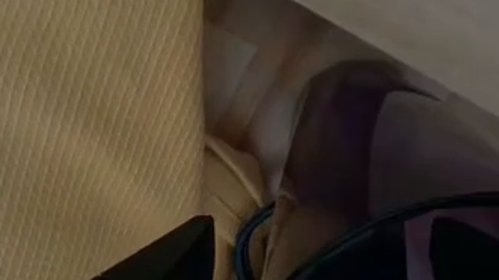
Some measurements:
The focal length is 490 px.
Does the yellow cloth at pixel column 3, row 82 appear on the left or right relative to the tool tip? Left.
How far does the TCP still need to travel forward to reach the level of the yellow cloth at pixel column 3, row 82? 6.8 cm.
